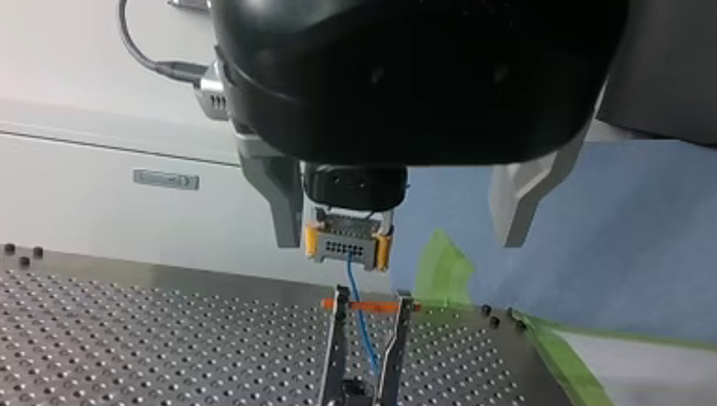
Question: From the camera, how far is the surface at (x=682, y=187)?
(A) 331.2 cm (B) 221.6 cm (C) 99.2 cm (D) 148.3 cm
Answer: (C) 99.2 cm

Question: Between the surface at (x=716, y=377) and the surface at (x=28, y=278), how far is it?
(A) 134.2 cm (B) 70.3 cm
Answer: (B) 70.3 cm

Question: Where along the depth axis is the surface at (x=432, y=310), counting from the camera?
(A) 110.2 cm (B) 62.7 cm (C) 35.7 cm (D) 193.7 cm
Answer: (B) 62.7 cm

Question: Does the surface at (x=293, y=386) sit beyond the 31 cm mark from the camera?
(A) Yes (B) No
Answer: (A) Yes

